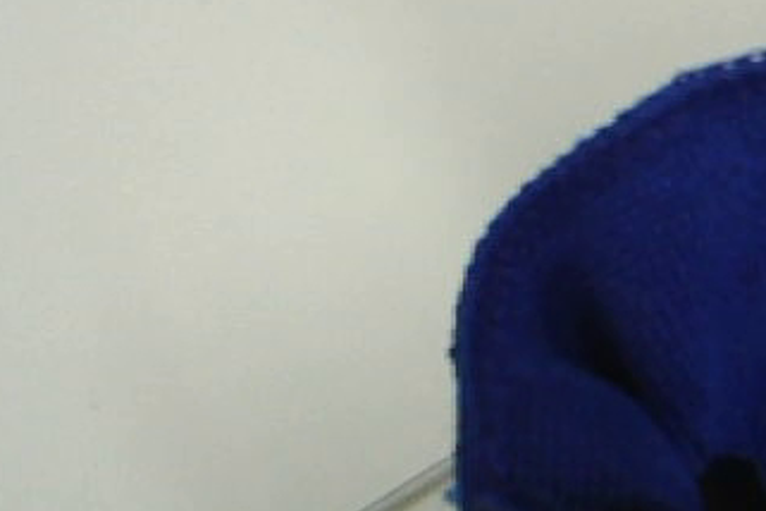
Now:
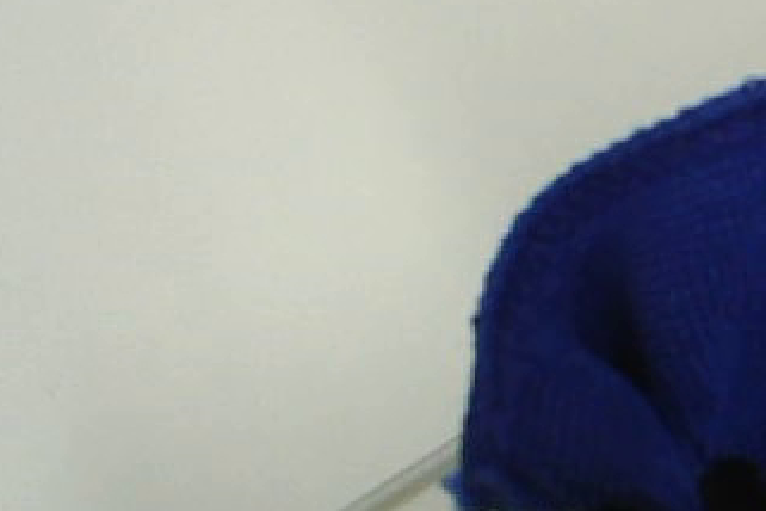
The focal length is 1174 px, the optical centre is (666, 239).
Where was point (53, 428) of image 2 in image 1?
[99, 454]
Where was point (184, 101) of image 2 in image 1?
[211, 156]
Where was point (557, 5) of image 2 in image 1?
[548, 74]
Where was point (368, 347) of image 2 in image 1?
[382, 383]
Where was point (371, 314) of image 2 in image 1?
[384, 352]
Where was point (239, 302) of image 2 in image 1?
[265, 341]
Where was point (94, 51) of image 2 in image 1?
[126, 107]
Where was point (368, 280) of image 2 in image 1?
[381, 322]
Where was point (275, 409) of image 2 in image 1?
[299, 438]
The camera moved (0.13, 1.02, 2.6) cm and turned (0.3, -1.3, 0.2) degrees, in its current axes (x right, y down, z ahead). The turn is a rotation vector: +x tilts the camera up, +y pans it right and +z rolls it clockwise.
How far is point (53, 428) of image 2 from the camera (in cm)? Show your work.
In image 1: (99, 454)
Lens distortion: too large to triangulate
Depth ≈ 19.5 cm
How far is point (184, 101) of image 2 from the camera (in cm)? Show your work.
In image 1: (211, 156)
Lens distortion: small
Without the rotation = (211, 156) rotated by (-0.3, 1.3, -0.2) degrees = (241, 164)
Disparity in y = 164 - 101 = 63 px
Pixels from centre = 164 - 239 = -75 px
Depth = (focal length · move down - pixels from centre · move ahead) / disparity = (1174 · 1.02 - (-75) · 2.6) / 63 = (1197.48 - (-195)) / 63 = 1392.48 / 63 = 22.1 cm
